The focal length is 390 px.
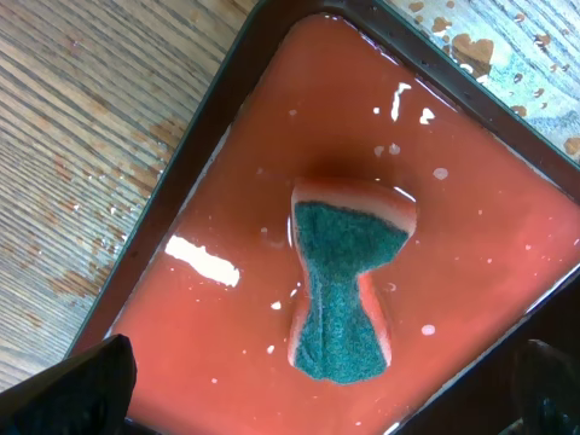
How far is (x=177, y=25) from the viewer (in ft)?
0.526

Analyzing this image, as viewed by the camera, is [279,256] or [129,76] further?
[279,256]

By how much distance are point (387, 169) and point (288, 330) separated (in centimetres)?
10.1

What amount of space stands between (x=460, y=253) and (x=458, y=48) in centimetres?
9.1

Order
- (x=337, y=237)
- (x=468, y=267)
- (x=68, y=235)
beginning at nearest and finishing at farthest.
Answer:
(x=337, y=237), (x=468, y=267), (x=68, y=235)

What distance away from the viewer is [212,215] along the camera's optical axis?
186 millimetres

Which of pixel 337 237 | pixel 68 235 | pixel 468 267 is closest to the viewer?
pixel 337 237

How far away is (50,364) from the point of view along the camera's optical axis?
0.807 ft

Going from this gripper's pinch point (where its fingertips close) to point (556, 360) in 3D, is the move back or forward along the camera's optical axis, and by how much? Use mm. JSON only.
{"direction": "back", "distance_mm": 20}

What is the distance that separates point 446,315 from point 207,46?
0.169 m

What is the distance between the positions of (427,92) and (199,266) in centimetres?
13.2

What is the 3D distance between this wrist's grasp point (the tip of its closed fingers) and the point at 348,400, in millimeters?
155

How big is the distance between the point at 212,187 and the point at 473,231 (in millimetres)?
121

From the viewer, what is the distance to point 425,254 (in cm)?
18.3

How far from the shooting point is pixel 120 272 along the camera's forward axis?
0.203m

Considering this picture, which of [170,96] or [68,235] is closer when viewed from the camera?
[170,96]

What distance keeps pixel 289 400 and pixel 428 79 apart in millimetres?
192

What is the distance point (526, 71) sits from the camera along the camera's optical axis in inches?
5.91

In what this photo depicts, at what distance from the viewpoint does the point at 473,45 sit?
14.9 cm

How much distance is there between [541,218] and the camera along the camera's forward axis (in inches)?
6.63

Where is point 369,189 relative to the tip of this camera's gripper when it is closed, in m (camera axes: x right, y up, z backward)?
(0.026, 0.046, -0.070)

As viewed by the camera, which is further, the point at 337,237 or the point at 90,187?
the point at 90,187

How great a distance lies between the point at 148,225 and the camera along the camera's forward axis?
0.190m

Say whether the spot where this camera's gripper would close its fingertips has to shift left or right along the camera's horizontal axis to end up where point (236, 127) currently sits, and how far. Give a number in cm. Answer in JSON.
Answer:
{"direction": "left", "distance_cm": 3.0}

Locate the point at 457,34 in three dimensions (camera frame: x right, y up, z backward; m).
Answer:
(0.066, 0.072, -0.148)

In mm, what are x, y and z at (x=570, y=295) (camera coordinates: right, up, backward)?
(134, -37, -175)

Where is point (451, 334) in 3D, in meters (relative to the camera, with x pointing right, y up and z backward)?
(0.085, -0.062, -0.200)
